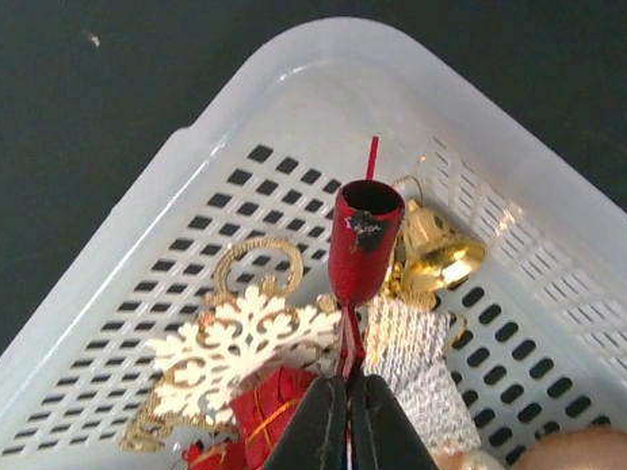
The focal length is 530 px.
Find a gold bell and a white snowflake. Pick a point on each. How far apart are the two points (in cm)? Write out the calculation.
Gold bell: at (443, 258), depth: about 20.0 cm
White snowflake: at (253, 335), depth: about 20.8 cm
Gap across the image: about 7.9 cm
Depth gap = 20.8 - 20.0 = 0.8 cm
Straight-line distance = sqrt(gap across the image^2 + depth gap^2) = sqrt(7.9^2 + 0.8^2) = 7.9 cm
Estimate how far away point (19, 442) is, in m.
0.19
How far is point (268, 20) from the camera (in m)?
0.27
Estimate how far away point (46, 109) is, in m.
0.33
